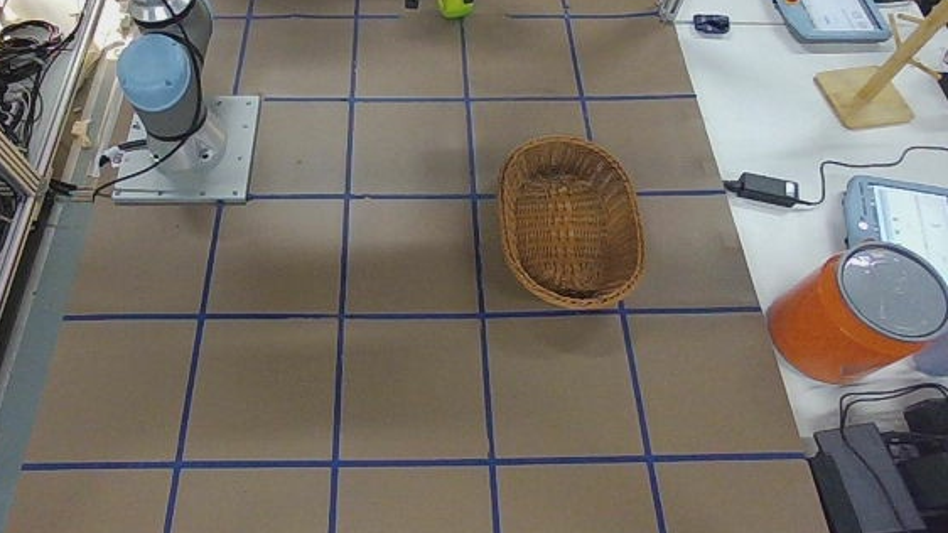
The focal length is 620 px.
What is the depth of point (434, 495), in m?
0.925
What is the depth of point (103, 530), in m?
0.905
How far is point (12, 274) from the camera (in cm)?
185.9
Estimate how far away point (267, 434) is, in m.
0.972
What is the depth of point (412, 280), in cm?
109.8
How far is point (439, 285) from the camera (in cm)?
108.9
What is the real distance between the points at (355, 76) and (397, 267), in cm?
46.4
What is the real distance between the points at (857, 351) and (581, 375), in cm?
41.2
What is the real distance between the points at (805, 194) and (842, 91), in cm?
31.2
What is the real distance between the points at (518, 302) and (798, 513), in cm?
50.3
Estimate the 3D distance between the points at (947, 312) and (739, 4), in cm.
92.8
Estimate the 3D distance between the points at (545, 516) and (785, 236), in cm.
74.3
